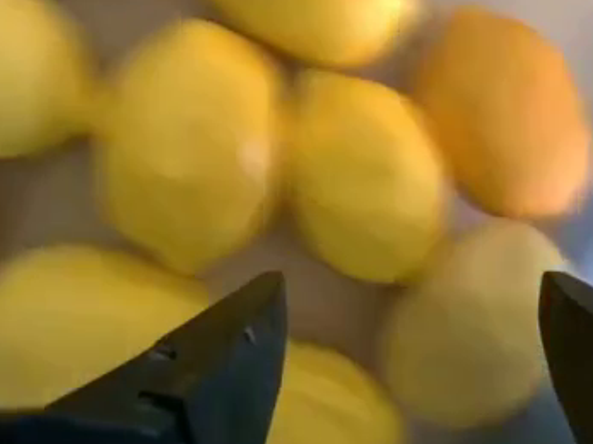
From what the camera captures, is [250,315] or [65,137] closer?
[250,315]

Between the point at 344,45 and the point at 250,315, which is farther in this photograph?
the point at 344,45

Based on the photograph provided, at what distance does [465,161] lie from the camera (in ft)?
0.561

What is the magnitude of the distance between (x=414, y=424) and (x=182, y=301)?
4.00 inches

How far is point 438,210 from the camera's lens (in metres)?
0.174

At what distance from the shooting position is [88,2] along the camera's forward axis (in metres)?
0.166

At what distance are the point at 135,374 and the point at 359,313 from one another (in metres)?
0.131

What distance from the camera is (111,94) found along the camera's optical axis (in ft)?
0.512

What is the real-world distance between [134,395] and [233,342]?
0.016 metres

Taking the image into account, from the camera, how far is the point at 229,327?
82mm

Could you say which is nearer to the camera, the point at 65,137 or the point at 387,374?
the point at 65,137

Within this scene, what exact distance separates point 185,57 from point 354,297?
94 mm

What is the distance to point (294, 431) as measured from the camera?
17.5 centimetres

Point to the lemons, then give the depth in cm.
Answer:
[358,176], 16.4 cm

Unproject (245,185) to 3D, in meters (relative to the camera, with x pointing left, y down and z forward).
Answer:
(0.014, -0.010, 0.157)

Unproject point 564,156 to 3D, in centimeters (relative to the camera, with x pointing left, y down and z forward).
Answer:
(-9.0, -2.2, 17.7)

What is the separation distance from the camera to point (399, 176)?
16.6cm

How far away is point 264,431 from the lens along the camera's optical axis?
0.305ft
